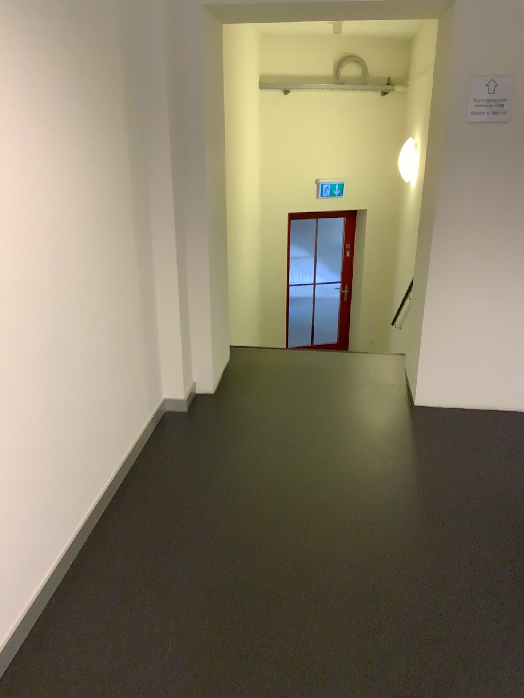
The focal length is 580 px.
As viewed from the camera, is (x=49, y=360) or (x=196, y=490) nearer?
(x=49, y=360)

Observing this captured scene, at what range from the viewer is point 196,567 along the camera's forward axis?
2191 mm

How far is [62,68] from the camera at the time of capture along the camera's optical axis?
2.01m

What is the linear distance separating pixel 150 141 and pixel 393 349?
2.47m

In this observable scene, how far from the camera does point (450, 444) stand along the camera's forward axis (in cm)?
306

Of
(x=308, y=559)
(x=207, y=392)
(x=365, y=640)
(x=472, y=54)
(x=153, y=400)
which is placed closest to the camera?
(x=365, y=640)

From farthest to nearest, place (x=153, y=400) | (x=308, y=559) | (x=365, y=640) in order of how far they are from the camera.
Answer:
(x=153, y=400), (x=308, y=559), (x=365, y=640)

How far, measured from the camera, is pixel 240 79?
16.3 feet

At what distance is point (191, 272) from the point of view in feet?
11.0

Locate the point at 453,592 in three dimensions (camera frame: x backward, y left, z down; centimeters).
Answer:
(-208, -69, 89)

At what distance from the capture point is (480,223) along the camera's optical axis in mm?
3082

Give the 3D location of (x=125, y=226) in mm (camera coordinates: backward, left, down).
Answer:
(-2732, 633, -539)

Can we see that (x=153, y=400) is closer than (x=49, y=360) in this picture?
No

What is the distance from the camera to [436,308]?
327 cm

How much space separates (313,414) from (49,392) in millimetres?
1724

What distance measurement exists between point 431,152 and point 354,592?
2.16 metres

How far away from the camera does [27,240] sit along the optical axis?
5.99ft

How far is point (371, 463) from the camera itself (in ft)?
9.47

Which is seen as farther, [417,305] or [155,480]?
[417,305]

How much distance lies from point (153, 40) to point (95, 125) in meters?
0.70

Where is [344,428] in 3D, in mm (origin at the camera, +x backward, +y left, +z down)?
(-3223, -458, 479)

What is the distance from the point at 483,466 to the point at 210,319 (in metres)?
1.74

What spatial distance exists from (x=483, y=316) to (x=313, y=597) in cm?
190
